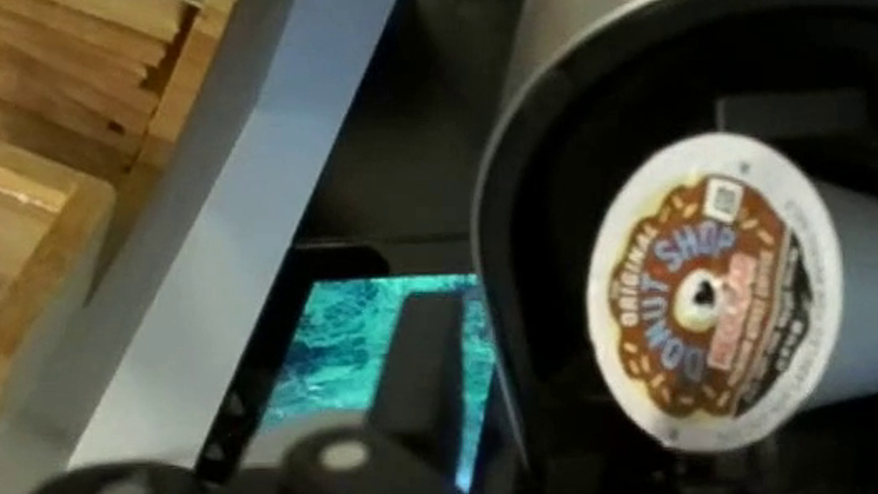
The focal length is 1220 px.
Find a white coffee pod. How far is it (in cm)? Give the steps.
Location: (768, 284)
Endpoints: (699, 135), (809, 410)
Size in pixels = sqrt((809 - 699)^2 + (410 - 135)^2) = 296 px
Real size: about 4.6 cm
Distance from the camera = focal length * real size / size in pixels = 1220 * 4.6 / 296 = 19.0 cm
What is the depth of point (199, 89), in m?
0.329
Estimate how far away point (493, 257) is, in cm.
22.8
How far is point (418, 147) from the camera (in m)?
0.385
